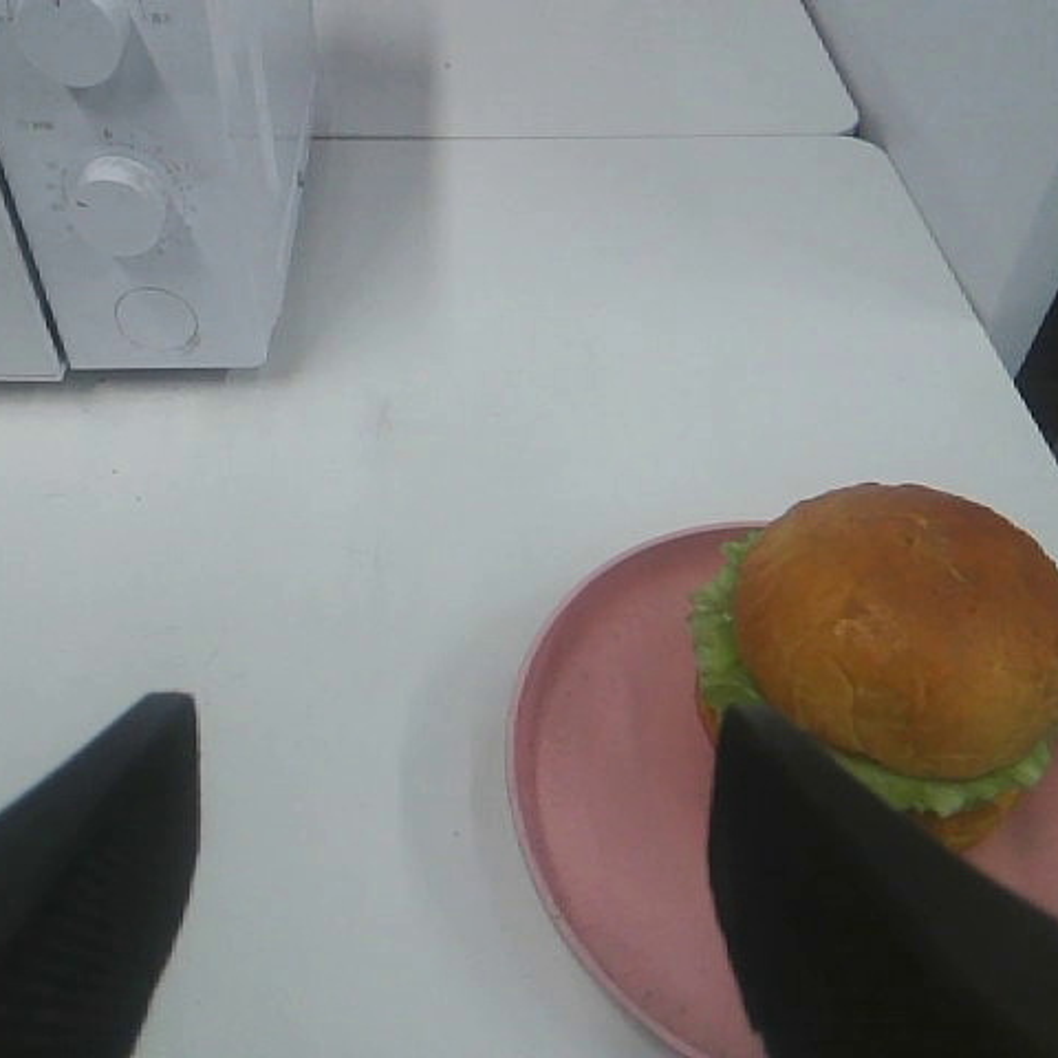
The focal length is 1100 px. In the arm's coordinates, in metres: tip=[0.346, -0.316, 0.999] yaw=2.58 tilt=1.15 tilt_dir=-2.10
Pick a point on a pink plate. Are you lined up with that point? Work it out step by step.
Pink plate: at (587, 761)
Where the gripper would land if lowered straight down: below the image
Error right in the image ≈ 0.031 m
Error up in the image ≈ 0.129 m
Image right, in the arm's axes = (cos(yaw), sin(yaw)) = (cos(2.58), sin(2.58)) = (-0.846, 0.533)
Image up, in the arm's axes = (-sin(yaw), cos(yaw)) = (-0.533, -0.846)
Move = error right × image right + error up × image up = 0.031 × (-0.846, 0.533) + 0.129 × (-0.533, -0.846) = (-0.095, -0.093) m
Goal = tip + move = (0.346, -0.316) + (-0.095, -0.093) = (0.251, -0.409) m
Length of the move = √((-0.095)² + (-0.093)²) = 0.133 m
Lined up (within 0.02 m)? 0.133 ≥ 0.02, so no
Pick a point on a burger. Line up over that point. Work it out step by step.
Burger: at (907, 629)
Where the gripper would land if lowered straight down: below the image
Error right in the image ≈ 0.114 m
Error up in the image ≈ 0.120 m
Image right, in the arm's axes = (cos(yaw), sin(yaw)) = (cos(2.58), sin(2.58)) = (-0.846, 0.533)
Image up, in the arm's axes = (-sin(yaw), cos(yaw)) = (-0.533, -0.846)
Move = error right × image right + error up × image up = 0.114 × (-0.846, 0.533) + 0.120 × (-0.533, -0.846) = (-0.160, -0.041) m
Goal = tip + move = (0.346, -0.316) + (-0.160, -0.041) = (0.186, -0.357) m
Length of the move = √((-0.160)² + (-0.041)²) = 0.165 m
Lined up before the move (within 0.02 m)? 0.165 ≥ 0.02, so no
